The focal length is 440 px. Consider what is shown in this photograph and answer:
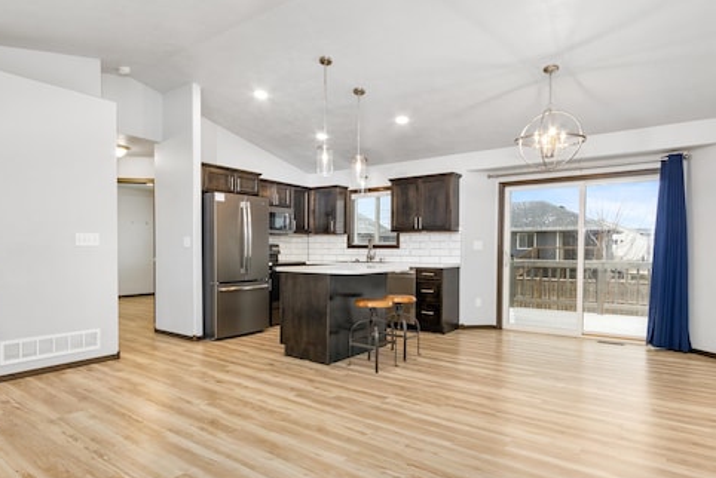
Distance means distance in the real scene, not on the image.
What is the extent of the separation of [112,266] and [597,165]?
5892mm

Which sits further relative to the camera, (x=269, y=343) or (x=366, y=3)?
(x=269, y=343)

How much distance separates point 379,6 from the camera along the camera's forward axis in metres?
3.69

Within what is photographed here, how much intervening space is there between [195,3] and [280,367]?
3.27m

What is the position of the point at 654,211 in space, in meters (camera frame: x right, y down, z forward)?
(3.56, -0.32, 5.79)

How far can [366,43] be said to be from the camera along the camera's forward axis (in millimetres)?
4186

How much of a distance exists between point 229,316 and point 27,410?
2605 millimetres

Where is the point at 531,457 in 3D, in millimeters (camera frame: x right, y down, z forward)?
(948, 1221, 2526)

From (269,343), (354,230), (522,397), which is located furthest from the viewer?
(354,230)

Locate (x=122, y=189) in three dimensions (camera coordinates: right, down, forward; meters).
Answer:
(-5.23, -1.10, 9.29)

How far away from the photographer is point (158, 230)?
5.57 metres

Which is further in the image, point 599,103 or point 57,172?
point 599,103

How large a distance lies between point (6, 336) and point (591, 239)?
6.66 metres

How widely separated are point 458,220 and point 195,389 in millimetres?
4333

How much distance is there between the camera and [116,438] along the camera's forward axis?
250cm

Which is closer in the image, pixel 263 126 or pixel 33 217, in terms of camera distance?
pixel 33 217

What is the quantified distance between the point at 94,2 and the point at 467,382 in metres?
4.34

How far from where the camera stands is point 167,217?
5446mm

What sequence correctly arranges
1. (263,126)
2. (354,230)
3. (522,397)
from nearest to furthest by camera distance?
(522,397) < (263,126) < (354,230)

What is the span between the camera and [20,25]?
3448mm

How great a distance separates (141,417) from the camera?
282 centimetres

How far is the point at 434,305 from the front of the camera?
6.09 metres

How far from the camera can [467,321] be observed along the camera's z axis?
6.55m
